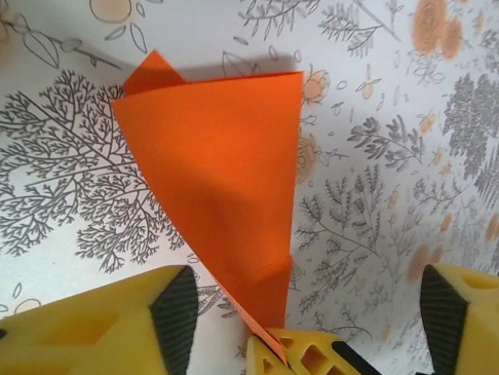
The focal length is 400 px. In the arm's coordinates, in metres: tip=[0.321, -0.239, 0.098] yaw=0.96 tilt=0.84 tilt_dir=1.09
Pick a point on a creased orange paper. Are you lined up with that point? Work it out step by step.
Creased orange paper: pixel (212, 143)
Spot straight below the gripper: (144, 182)
Offset right in the image ≈ 0.029 m
Offset up in the image ≈ 0.008 m
Image right, in the arm's axes = (cos(yaw), sin(yaw)) = (cos(0.96), sin(0.96)) = (0.574, 0.819)
Image up, in the arm's axes = (-sin(yaw), cos(yaw)) = (-0.819, 0.574)
Move = offset right · image right + offset up · image up = 0.029 · (0.574, 0.819) + 0.008 · (-0.819, 0.574) = (0.010, 0.028) m
Goal = tip + move = (0.321, -0.239) + (0.010, 0.028) = (0.331, -0.211) m
Distance to move = √(0.010² + 0.028²) = 0.030 m
Lined up (within 0.02 m)? 0.030 ≥ 0.02, so no
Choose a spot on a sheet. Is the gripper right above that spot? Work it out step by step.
Sheet: pixel (426, 11)
Spot straight below the gripper: (144, 182)
Offset right in the image ≈ 0.206 m
Offset up in the image ≈ 0.049 m
Image right, in the arm's axes = (cos(yaw), sin(yaw)) = (cos(0.96), sin(0.96)) = (0.574, 0.819)
Image up, in the arm's axes = (-sin(yaw), cos(yaw)) = (-0.819, 0.574)
Move = offset right · image right + offset up · image up = 0.206 · (0.574, 0.819) + 0.049 · (-0.819, 0.574) = (0.078, 0.197) m
Goal = tip + move = (0.321, -0.239) + (0.078, 0.197) = (0.399, -0.042) m
Distance to move = √(0.078² + 0.197²) = 0.212 m
Lined up (within 0.02 m)? 0.212 ≥ 0.02, so no
